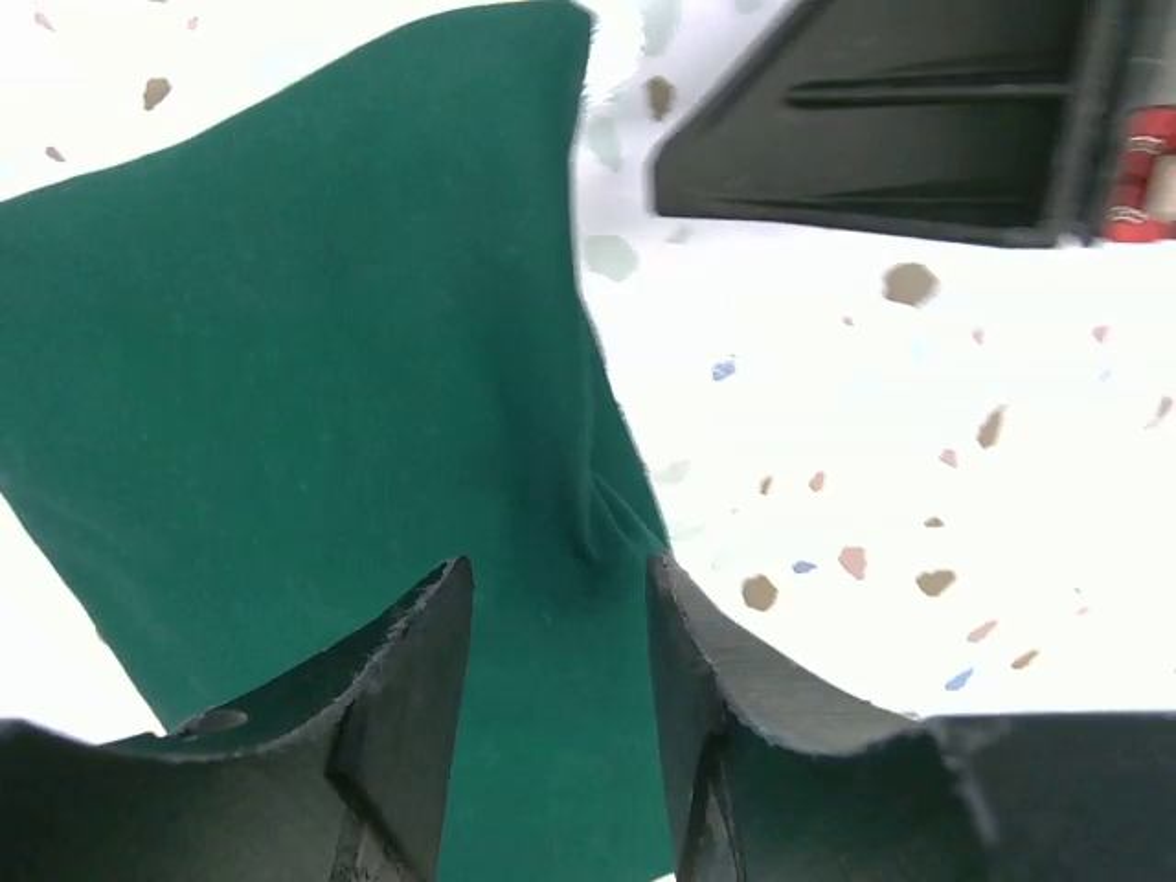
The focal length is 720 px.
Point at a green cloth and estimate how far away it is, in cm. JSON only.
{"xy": [304, 372], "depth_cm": 20.2}
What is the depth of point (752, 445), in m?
0.265
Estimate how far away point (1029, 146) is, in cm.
12.0
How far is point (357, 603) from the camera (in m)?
0.219
